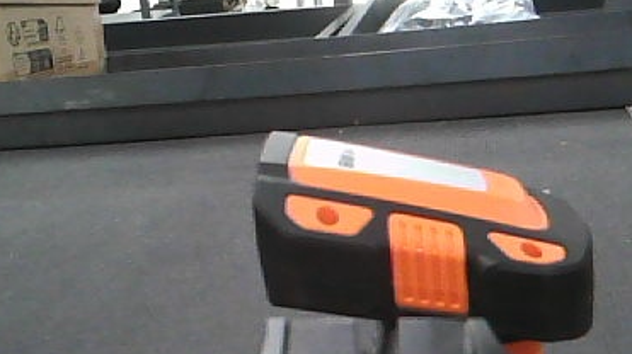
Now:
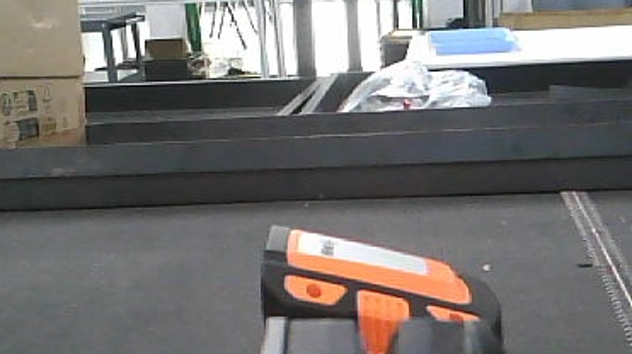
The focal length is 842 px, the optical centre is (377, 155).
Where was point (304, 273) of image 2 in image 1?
[313, 192]
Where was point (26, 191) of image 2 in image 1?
[39, 127]
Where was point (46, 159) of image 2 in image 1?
[58, 91]
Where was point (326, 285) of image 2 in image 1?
[344, 207]
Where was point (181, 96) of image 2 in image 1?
[209, 27]
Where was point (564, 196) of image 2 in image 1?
out of view
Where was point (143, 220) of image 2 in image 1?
[164, 154]
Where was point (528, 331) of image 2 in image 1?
[601, 263]
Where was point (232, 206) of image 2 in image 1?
[260, 136]
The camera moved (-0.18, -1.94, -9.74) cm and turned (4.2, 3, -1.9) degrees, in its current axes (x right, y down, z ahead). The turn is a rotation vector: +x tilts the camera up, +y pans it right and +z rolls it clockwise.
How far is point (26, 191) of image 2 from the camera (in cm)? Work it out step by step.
Same point in image 1: (39, 127)
Lens distortion: small
With the camera's turn undone = (39, 127) rotated by (-4.2, -3, 1.9) degrees = (-13, 177)
Parallax in x = -13 - 26 = -39 px
Pixels from centre = -13 - 377 = -390 px
Depth = (focal length * move right - pixels from centre * move ahead) / parallax = (842 * (-0.18) - (-390) * (-9.74)) / (-39) = (-151.56 - 3798.6) / (-39) = -3950.16 / (-39) = 101.3 cm
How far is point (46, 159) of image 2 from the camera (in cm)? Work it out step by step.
Same point in image 1: (58, 91)
Lens distortion: small
With the camera's turn undone = (58, 91) rotated by (-4.2, -3, 1.9) degrees = (9, 141)
Parallax in x = 9 - 46 = -37 px
Pixels from centre = 9 - 377 = -368 px
Depth = (focal length * move right - pixels from centre * move ahead) / parallax = (842 * (-0.18) - (-368) * (-9.74)) / (-37) = (-151.56 - 3584.32) / (-37) = -3735.88 / (-37) = 101.0 cm
